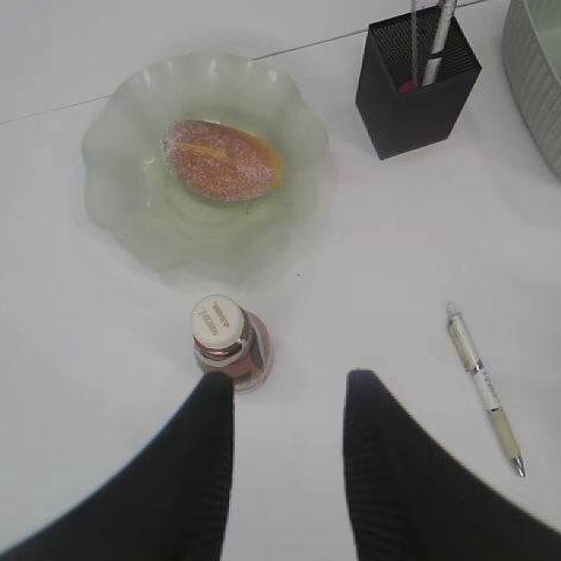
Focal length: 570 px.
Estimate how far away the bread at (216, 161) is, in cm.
51.4
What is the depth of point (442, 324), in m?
0.51
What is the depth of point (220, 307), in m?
0.35
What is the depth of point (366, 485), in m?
0.10
